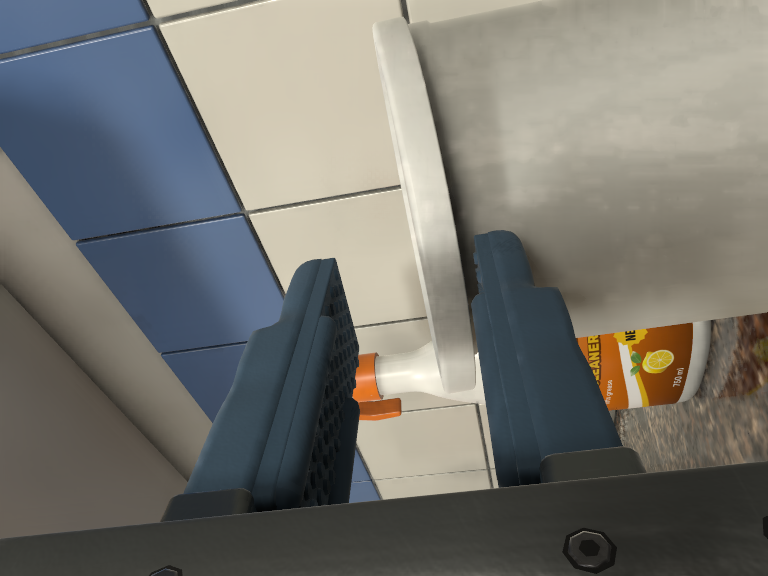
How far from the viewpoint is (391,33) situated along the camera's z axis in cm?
15.4

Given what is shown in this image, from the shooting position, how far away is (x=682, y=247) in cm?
15.1

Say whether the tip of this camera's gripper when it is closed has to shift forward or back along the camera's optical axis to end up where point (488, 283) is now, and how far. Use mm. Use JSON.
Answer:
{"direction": "back", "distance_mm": 30}

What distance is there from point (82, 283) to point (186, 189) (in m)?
0.158

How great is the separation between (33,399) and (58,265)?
130 mm

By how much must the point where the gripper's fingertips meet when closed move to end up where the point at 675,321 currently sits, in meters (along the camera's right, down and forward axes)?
(0.078, 0.008, 0.025)

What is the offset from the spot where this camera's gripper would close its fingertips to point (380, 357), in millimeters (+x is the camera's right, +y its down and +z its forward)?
(-10, 47, 269)

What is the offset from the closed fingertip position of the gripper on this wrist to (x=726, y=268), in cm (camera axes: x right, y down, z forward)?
(8.0, -0.7, 0.2)

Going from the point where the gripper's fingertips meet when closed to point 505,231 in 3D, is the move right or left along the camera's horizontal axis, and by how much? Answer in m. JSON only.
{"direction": "right", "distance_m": 0.021}

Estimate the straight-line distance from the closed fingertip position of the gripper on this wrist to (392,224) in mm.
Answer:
330

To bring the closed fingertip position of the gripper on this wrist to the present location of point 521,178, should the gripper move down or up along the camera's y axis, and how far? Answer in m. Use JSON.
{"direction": "up", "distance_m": 0.028}

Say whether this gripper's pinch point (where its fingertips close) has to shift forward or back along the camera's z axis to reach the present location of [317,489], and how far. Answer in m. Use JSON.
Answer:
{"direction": "back", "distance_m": 0.048}

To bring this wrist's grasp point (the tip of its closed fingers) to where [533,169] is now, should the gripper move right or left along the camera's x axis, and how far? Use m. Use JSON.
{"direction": "right", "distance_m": 0.029}

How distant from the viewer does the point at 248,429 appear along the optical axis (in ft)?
0.317

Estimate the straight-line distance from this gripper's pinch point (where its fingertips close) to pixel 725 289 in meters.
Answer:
0.083

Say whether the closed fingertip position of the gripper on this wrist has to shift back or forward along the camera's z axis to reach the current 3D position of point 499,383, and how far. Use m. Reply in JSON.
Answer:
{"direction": "back", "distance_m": 0.057}

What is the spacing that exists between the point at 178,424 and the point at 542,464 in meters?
0.687

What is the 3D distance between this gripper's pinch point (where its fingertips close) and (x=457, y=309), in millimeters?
14

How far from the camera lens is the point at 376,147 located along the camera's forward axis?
0.429 meters

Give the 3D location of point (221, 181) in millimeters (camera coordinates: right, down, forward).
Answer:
(-120, -79, 451)
